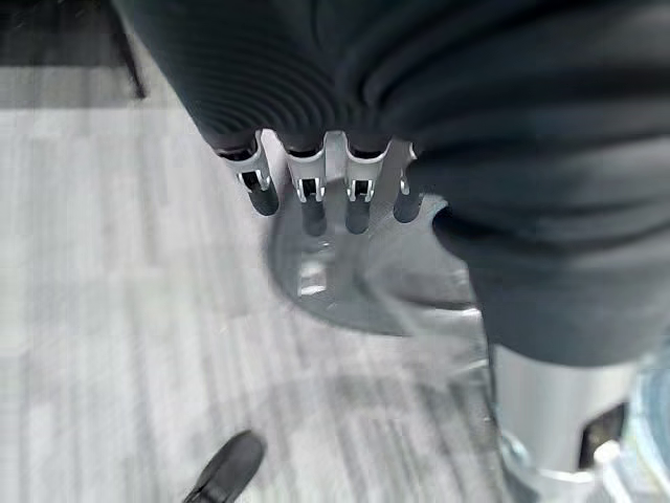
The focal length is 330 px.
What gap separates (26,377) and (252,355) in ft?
1.074

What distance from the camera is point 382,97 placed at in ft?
0.209

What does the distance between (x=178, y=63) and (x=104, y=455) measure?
0.603 m

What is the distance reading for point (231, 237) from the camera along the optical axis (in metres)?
0.654

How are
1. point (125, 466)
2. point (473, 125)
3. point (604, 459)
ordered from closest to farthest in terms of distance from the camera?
point (473, 125) → point (604, 459) → point (125, 466)

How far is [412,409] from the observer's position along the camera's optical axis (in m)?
0.579

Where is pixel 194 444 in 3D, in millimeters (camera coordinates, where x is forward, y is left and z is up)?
(500, 229, -269)

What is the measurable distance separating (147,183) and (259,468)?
573 mm

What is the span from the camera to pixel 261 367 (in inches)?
22.03

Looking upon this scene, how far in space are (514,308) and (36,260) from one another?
2.442ft

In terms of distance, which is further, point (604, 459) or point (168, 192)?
point (168, 192)

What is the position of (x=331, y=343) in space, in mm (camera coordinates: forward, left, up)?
(600, 23, -137)

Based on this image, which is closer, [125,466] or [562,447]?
[562,447]

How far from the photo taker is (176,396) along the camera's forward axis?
0.519m

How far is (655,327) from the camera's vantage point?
65 millimetres

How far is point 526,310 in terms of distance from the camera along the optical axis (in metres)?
0.070

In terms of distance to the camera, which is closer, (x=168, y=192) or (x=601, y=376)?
(x=601, y=376)

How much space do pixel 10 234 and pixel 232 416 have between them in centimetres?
50.3

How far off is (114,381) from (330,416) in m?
0.345

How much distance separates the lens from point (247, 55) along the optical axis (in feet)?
0.197

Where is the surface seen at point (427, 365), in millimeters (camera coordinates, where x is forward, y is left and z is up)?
(618, -159, -182)

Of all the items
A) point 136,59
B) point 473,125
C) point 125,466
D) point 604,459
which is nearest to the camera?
point 473,125

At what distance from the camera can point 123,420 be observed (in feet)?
1.623
